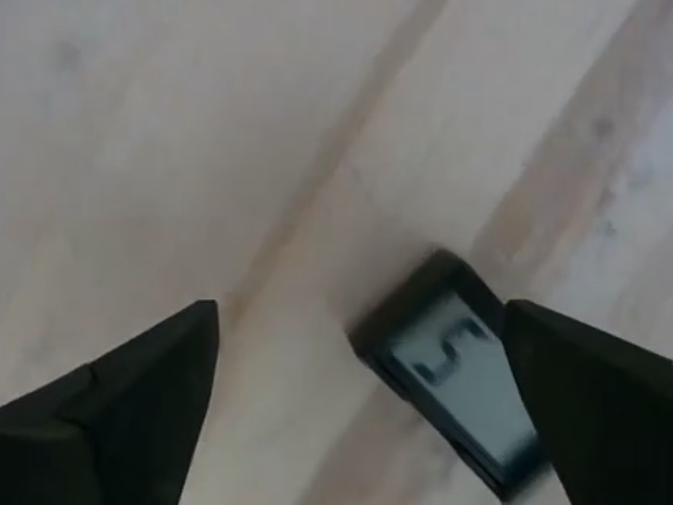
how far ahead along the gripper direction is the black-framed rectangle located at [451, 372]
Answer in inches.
0.4
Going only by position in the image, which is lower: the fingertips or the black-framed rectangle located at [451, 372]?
the black-framed rectangle located at [451, 372]
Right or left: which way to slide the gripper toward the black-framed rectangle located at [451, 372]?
right
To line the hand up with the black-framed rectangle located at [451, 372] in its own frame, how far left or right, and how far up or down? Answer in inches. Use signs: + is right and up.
[1.0, -0.8]
